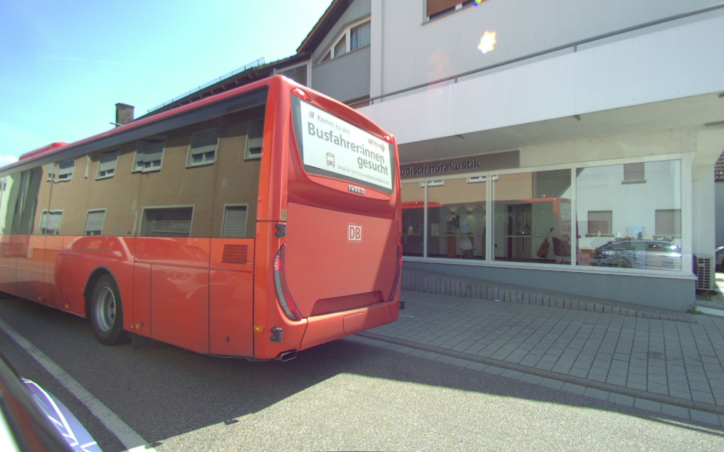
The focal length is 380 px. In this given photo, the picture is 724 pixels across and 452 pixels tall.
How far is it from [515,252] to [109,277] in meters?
13.7

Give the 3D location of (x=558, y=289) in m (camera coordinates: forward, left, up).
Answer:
(8.54, -4.59, -1.42)

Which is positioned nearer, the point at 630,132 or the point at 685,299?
the point at 685,299

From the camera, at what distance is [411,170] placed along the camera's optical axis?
5.05 m

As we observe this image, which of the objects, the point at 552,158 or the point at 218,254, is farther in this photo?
the point at 552,158

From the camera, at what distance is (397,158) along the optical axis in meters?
4.68

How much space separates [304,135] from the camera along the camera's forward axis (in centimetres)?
326

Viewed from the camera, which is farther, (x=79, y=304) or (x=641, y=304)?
(x=641, y=304)

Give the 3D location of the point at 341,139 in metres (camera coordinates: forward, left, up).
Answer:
(3.70, 0.15, 0.82)

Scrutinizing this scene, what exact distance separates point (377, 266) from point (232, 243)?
155 cm

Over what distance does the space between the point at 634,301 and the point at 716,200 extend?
5127 mm

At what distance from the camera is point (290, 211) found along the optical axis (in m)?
3.14

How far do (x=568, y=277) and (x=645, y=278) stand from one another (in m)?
1.37

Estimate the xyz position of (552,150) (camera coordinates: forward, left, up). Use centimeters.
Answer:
(870, -453, 167)

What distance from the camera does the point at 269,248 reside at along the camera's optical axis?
126 inches

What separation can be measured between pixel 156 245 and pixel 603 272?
8.44 meters

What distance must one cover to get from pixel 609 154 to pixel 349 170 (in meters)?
6.92

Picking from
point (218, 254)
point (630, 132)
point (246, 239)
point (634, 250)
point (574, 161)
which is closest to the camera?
point (246, 239)

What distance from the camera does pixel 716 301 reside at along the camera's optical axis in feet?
27.0

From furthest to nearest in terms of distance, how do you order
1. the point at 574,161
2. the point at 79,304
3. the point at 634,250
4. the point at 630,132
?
the point at 634,250, the point at 574,161, the point at 630,132, the point at 79,304

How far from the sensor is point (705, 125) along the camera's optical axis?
7028mm

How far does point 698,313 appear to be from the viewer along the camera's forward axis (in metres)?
7.00

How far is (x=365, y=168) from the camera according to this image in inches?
158
